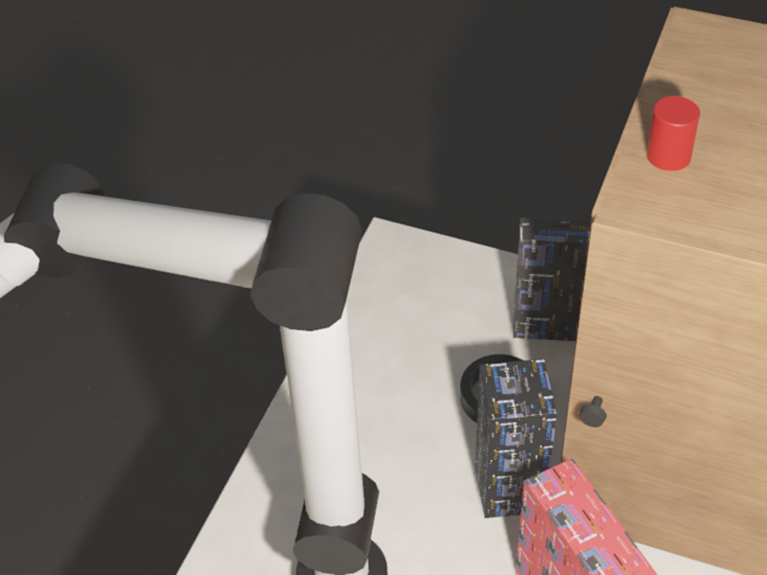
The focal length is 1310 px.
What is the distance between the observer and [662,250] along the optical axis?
3.815 ft

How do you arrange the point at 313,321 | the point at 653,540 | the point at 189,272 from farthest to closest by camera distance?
the point at 653,540
the point at 189,272
the point at 313,321

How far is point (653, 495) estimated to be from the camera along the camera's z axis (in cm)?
143.0

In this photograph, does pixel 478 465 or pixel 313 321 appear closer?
pixel 313 321

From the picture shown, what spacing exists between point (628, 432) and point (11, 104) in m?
2.271

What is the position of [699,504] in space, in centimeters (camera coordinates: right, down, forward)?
(33.9, 23.3, 141.1)

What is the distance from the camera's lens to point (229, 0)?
11.439 feet

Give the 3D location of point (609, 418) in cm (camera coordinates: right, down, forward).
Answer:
(23.4, 13.5, 136.1)

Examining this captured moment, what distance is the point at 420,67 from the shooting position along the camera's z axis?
327.6cm

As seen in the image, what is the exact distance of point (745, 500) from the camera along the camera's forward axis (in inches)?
54.22

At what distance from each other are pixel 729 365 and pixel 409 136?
1933 mm

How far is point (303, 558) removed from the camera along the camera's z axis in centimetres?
137.0

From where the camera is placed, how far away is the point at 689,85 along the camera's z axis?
1294mm

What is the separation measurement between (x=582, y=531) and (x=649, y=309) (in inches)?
9.46

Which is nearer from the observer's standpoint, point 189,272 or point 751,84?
point 189,272

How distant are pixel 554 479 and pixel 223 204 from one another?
175.3 cm

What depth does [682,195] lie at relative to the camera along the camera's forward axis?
1.191 metres
